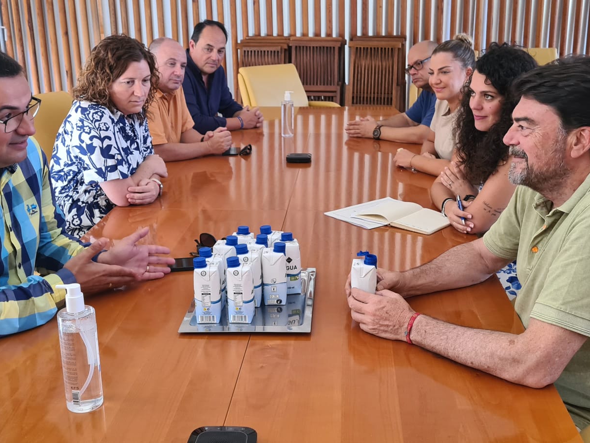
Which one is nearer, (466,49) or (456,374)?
(456,374)

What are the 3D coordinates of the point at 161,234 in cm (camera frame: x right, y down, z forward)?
(-45, 4, 228)

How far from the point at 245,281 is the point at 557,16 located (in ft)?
21.8

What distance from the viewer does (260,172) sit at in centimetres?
318

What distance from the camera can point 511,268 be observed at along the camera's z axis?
8.08 ft

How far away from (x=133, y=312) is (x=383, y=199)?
1270 mm

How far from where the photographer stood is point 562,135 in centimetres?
160

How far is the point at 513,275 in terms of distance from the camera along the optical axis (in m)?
2.40

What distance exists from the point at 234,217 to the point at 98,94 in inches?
33.1

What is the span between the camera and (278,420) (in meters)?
1.23

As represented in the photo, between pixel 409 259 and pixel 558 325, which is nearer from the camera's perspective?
pixel 558 325

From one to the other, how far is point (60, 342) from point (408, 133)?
2818mm

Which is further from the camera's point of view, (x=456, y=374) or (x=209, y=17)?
(x=209, y=17)

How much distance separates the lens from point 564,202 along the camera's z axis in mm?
1636

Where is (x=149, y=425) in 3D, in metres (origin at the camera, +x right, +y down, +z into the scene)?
(-0.26, 0.36, 1.22)

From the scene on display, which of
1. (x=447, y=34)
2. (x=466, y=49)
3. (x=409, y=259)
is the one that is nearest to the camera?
(x=409, y=259)

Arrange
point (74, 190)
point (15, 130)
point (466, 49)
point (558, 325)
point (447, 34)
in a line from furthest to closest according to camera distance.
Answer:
point (447, 34), point (466, 49), point (74, 190), point (15, 130), point (558, 325)

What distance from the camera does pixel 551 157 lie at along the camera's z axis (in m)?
1.62

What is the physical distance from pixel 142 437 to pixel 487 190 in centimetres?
158

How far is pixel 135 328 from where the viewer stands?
1591 millimetres

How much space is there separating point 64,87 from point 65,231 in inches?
236

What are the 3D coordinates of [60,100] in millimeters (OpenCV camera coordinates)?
(-1195, -616, 3462)

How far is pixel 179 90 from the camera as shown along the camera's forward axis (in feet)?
12.8
